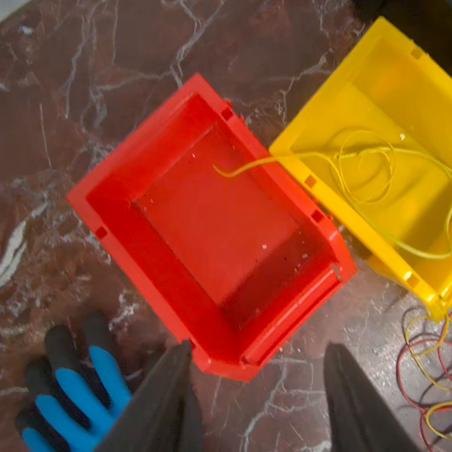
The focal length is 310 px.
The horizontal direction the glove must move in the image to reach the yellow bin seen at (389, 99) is right.
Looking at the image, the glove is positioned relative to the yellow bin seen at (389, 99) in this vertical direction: down.
